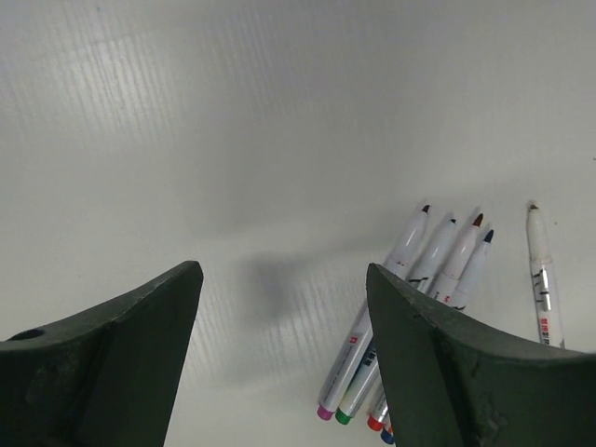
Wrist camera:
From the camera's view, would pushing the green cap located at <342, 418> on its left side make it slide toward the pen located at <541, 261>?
yes
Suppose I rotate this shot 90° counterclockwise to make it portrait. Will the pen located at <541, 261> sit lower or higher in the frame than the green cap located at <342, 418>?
higher
